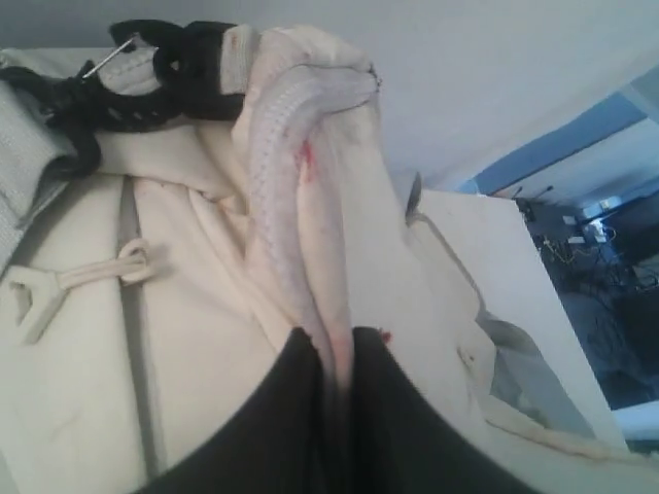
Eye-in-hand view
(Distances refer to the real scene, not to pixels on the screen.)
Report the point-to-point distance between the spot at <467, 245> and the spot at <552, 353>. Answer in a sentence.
Going straight from the spot at <467, 245> to the spot at <552, 353> covers 16.4 cm.
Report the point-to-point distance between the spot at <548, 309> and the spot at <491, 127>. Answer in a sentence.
Going straight from the spot at <548, 309> to the spot at <491, 127> covers 25.9 cm.
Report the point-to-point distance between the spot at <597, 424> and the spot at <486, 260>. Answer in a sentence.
Going straight from the spot at <597, 424> to the spot at <486, 260> covers 22.8 cm.
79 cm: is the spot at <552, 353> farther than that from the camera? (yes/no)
No
